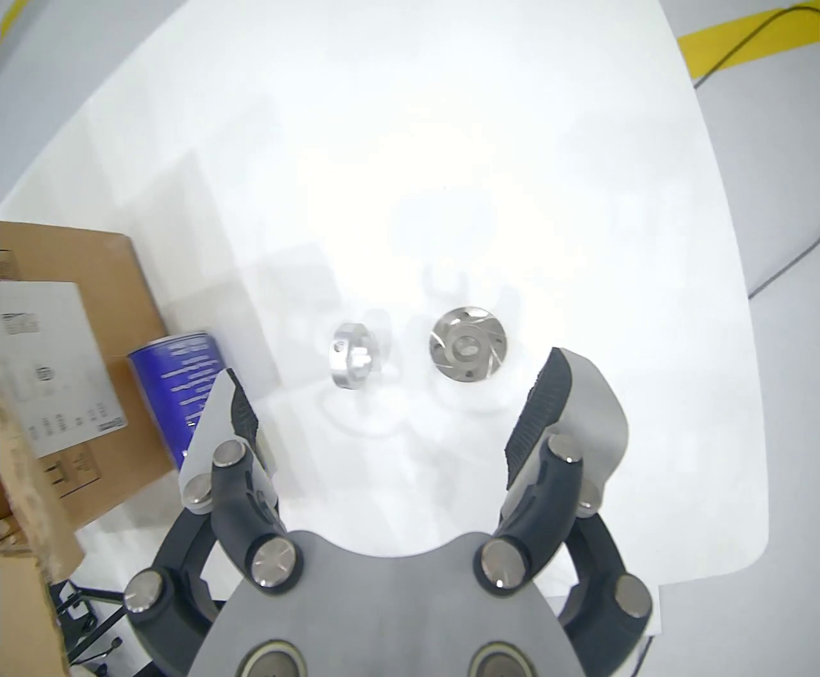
Q: If this photo were flipped vertically, which side would the can at column 177, row 370 be on, left or right?
A: left
Q: If this photo were rotated a quarter turn clockwise, would the round metal flange at column 468, row 342 end up above or below the can at column 177, row 370?
A: below
Q: If the image were rotated by two quarter turns, would the cardboard box at column 92, row 476 sit on the left or right?
A: right
Q: If the camera panned right, would the cardboard box at column 92, row 476's distance from the centre of the view grow?
A: yes
